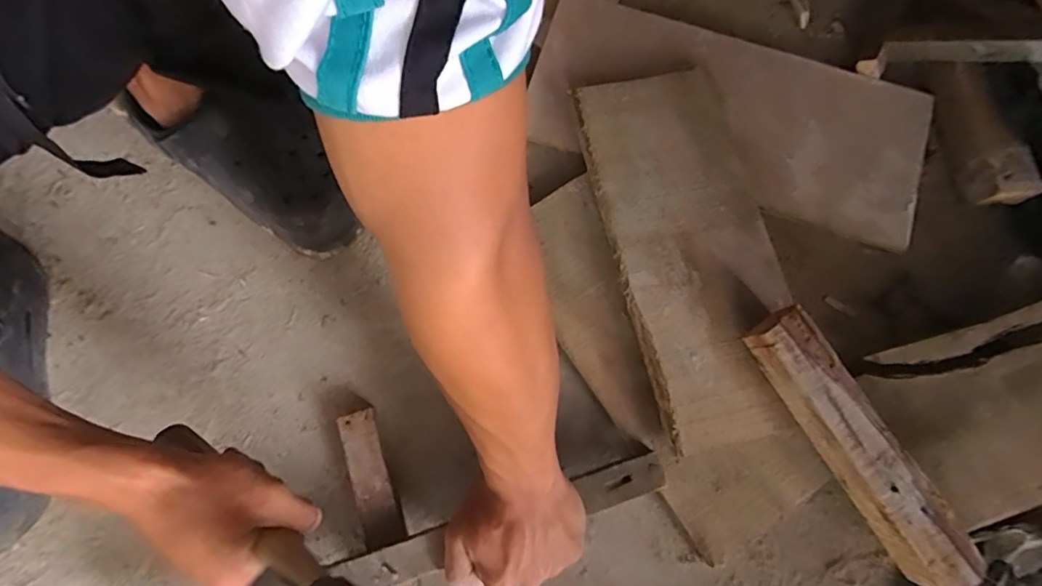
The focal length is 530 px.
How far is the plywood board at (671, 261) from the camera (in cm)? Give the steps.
Edge pixels: (646, 77), (752, 441)
Physical size ≈ 35.1 cm
Size in the image = √((752 - 646)² + (441 - 77)²) = 379 px
Distance = focal length · physical size / size in the image = 530 · 35.1 / 379 = 49.1 cm
